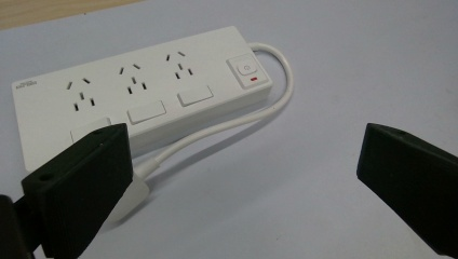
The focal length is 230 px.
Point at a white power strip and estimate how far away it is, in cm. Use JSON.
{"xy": [161, 89], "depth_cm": 20.5}
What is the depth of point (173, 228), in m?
0.181
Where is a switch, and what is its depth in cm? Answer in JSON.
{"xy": [140, 113], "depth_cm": 19.1}
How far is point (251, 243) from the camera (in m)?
0.183
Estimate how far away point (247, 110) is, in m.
0.231
